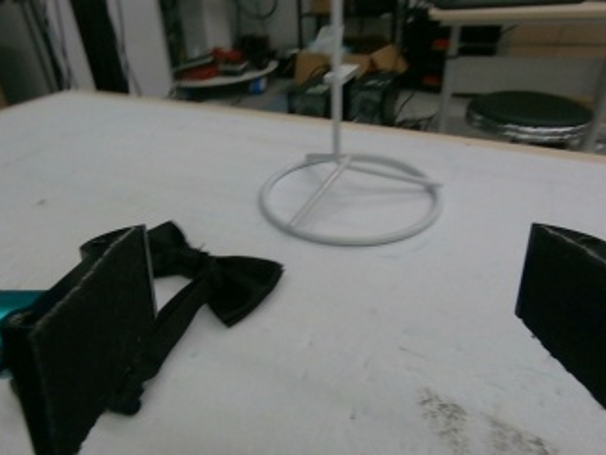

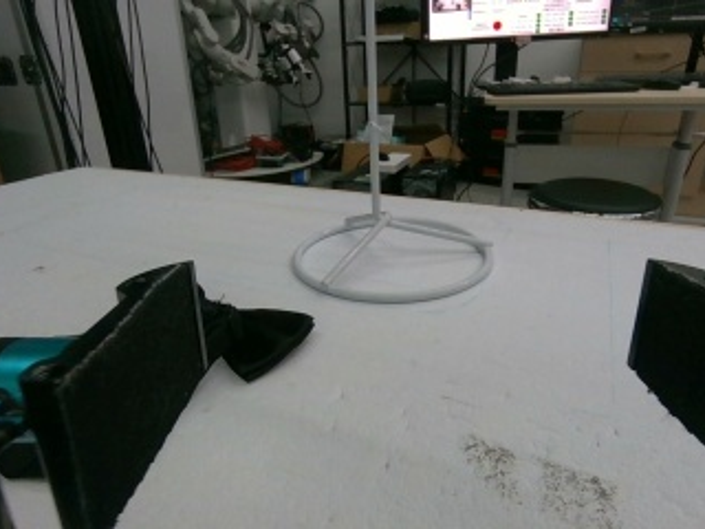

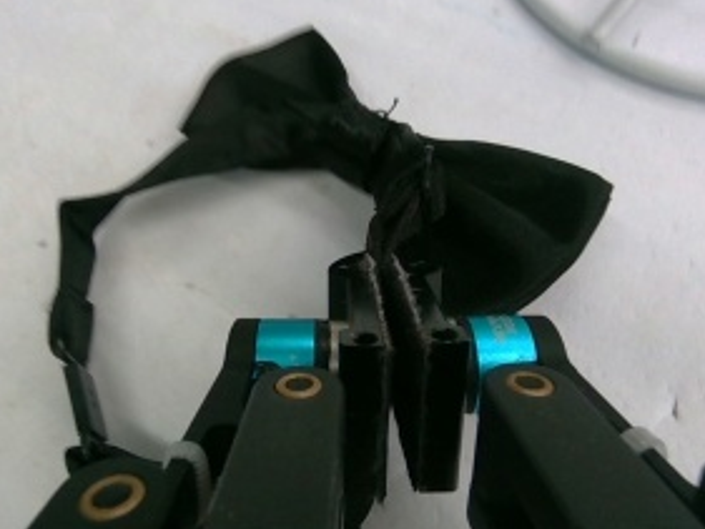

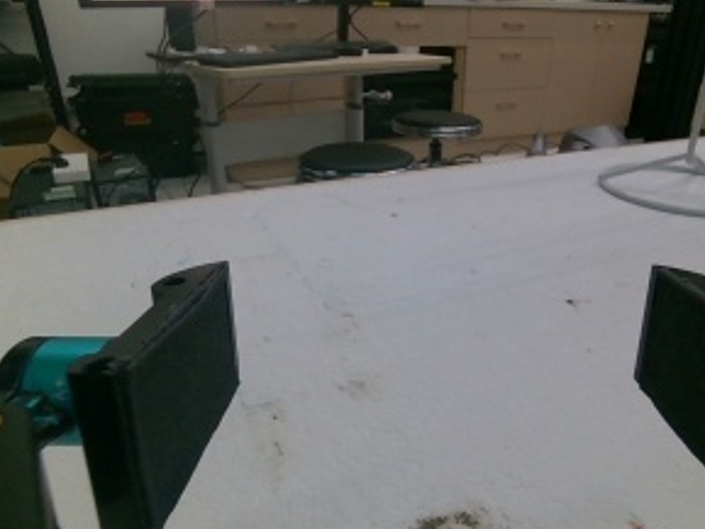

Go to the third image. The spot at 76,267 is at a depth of 132 mm.
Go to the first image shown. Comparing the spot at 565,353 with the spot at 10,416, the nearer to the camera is the spot at 565,353.
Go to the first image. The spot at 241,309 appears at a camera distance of 212 mm.
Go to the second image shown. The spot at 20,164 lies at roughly 2189 mm from the camera.
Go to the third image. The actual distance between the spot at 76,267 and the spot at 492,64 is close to 122 mm.
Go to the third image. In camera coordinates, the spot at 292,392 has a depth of 67 mm.
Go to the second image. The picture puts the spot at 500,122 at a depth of 2623 mm.
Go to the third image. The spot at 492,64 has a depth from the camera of 153 mm.
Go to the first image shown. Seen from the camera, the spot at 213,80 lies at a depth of 2870 mm.
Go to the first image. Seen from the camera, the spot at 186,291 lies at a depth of 203 mm.
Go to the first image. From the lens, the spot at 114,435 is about 164 mm away.
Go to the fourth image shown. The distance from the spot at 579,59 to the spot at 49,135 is 2491 mm.
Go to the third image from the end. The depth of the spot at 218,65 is 2836 mm.
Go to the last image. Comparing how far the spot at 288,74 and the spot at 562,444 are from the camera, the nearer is the spot at 562,444.
